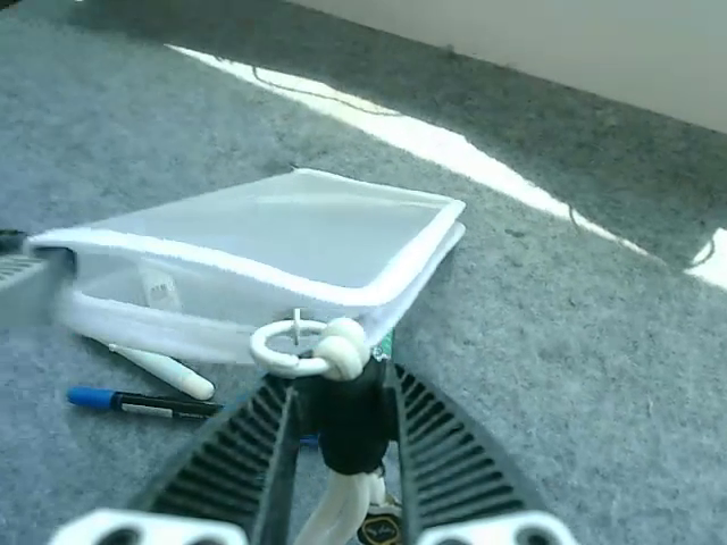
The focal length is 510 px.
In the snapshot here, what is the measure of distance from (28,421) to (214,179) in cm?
20.3

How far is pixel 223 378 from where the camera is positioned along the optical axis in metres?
0.29

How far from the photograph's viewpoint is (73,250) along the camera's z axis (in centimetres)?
17.3

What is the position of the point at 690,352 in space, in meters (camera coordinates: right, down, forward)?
(0.179, 0.045, 0.294)

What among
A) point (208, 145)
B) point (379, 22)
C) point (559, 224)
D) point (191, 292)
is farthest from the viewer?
point (379, 22)

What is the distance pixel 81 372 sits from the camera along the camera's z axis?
0.30 meters

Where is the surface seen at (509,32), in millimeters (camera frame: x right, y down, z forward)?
(117, -213, 454)

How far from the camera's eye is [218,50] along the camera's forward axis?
1.673ft

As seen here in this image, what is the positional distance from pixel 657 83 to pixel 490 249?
21.6cm

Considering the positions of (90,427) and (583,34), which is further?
(583,34)

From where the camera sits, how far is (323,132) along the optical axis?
1.403 ft

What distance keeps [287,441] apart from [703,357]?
27.8 cm

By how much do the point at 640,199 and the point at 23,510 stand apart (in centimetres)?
41.7

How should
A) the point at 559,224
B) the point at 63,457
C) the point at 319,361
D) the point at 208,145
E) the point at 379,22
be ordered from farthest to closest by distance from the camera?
the point at 379,22
the point at 208,145
the point at 559,224
the point at 63,457
the point at 319,361

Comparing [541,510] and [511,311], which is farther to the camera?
[511,311]

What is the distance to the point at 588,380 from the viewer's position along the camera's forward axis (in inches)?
11.19

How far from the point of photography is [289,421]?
106 mm

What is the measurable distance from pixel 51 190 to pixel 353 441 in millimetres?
378

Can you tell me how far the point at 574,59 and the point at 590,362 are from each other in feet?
0.92

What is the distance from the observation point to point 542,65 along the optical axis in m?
0.46

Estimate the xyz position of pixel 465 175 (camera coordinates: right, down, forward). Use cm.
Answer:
(6.7, -7.5, 39.1)

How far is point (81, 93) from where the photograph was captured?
0.47 m
